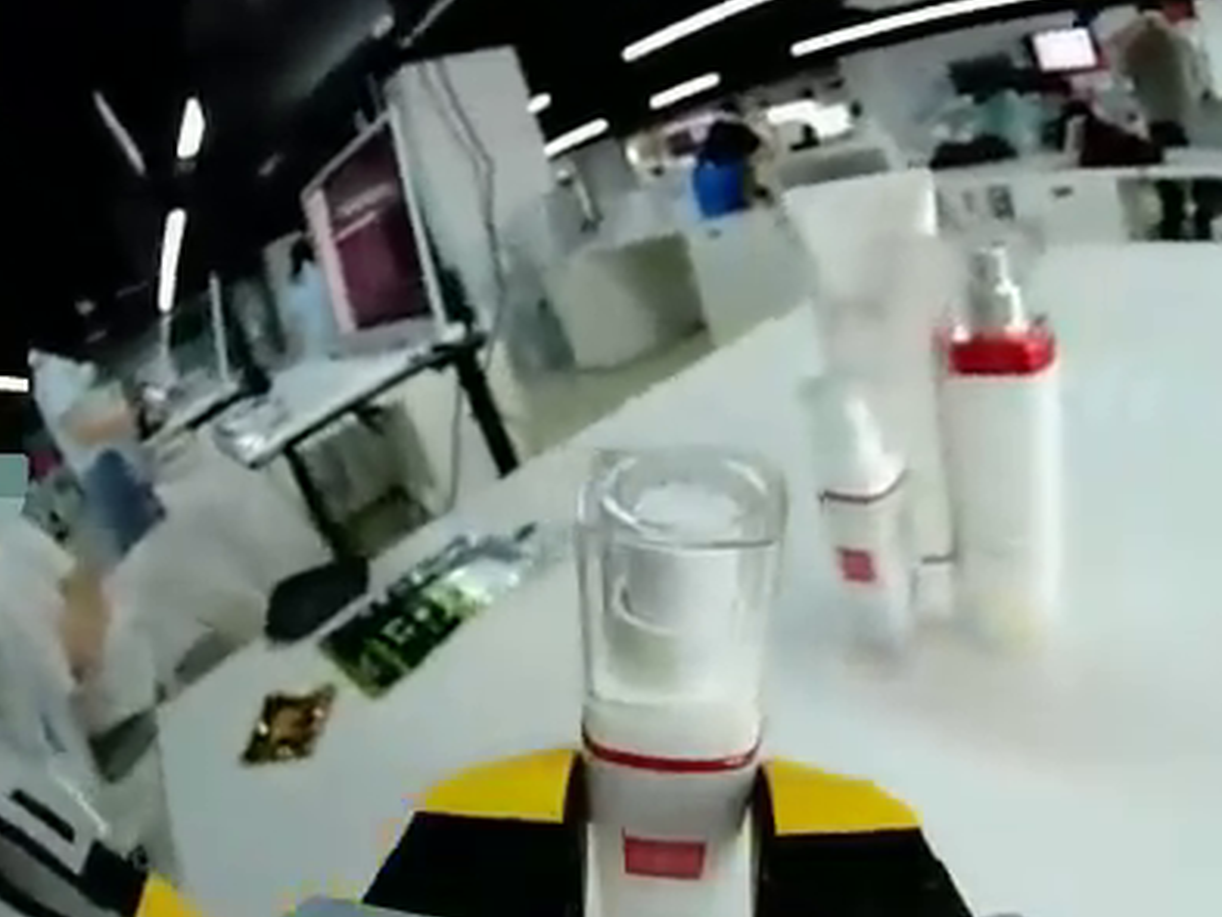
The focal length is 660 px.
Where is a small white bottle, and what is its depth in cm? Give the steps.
Pixel: (862, 474)
Opposite edges: (826, 519), (909, 504)
Apparent size = √((909 - 826)² + (519 - 504)²) = 84 px
Physical size ≈ 3.1 cm
Distance from the camera = focal length · physical size / apparent size = 660 · 3.1 / 84 = 24.4 cm
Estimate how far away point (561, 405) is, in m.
3.363
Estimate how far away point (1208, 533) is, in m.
0.241
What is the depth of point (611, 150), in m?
4.209
